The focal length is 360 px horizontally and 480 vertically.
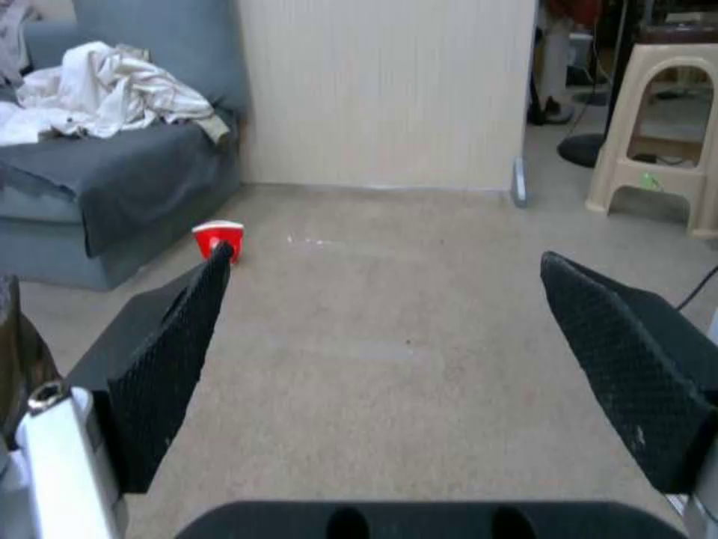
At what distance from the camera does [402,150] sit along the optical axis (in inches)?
56.99

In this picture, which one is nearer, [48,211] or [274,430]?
[274,430]

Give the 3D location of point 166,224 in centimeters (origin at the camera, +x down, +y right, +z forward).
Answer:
(-11.6, -64.1, 120.7)

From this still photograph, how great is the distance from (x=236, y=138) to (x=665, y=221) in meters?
1.567

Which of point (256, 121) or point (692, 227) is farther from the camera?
point (256, 121)

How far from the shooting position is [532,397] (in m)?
0.665

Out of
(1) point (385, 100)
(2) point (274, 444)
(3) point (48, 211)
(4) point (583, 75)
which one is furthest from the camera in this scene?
(4) point (583, 75)

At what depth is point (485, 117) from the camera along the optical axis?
134.2cm

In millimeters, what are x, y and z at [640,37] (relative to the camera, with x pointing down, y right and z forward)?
(-526, 837, 1080)

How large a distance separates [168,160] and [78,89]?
36.9cm

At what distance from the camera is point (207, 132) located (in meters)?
1.310

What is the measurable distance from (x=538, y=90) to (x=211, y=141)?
1821mm

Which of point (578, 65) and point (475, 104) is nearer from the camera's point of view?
point (475, 104)

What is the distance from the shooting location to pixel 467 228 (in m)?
1.201

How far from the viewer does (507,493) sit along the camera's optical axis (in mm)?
539

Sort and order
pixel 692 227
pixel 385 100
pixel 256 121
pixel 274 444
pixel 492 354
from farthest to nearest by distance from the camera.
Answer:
pixel 256 121 > pixel 385 100 > pixel 692 227 > pixel 492 354 > pixel 274 444

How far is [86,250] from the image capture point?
3.063 ft

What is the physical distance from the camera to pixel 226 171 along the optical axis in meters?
1.478

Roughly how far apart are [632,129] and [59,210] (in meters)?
1.662

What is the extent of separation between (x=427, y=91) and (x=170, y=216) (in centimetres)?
96.6

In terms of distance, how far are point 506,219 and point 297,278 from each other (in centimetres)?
71.7

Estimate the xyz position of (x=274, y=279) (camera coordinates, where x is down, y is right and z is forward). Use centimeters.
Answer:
(1.7, -24.4, 104.0)

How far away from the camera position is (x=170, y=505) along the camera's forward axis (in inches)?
21.77
